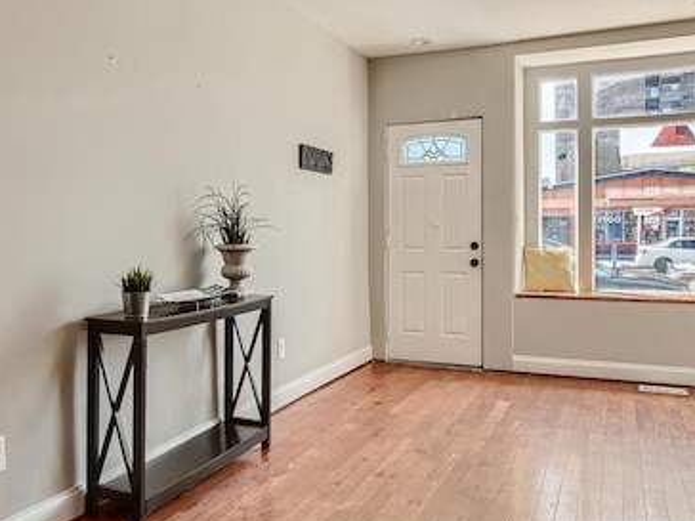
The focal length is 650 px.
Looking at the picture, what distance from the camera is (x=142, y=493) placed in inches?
99.4

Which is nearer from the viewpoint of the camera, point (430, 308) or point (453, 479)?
point (453, 479)

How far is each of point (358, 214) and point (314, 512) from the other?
117 inches

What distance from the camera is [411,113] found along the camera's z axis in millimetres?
5350

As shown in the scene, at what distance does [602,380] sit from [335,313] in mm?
2044

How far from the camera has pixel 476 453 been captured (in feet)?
11.1

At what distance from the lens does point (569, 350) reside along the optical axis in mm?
5059

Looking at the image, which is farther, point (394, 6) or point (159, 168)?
point (394, 6)

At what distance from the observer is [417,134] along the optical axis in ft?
17.7

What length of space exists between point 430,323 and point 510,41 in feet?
7.69

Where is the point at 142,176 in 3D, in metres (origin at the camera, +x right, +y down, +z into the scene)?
(-0.94, -0.39, 2.92)

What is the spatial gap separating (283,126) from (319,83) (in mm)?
688

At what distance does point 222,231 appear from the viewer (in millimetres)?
3404

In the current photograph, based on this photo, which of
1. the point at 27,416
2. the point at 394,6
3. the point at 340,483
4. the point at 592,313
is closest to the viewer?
the point at 27,416

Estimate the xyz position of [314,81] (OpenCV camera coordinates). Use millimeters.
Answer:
(-238, -1278, 4545)

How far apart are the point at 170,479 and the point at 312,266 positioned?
6.68 feet

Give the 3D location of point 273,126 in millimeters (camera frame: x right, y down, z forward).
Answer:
(-461, -839, 4012)

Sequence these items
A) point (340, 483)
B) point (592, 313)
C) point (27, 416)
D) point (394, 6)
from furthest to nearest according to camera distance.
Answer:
point (592, 313), point (394, 6), point (340, 483), point (27, 416)

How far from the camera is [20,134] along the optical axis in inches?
90.9

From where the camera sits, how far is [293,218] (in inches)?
168

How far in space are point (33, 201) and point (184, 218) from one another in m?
0.92

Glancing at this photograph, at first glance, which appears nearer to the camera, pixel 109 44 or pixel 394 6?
pixel 109 44

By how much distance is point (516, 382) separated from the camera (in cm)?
488
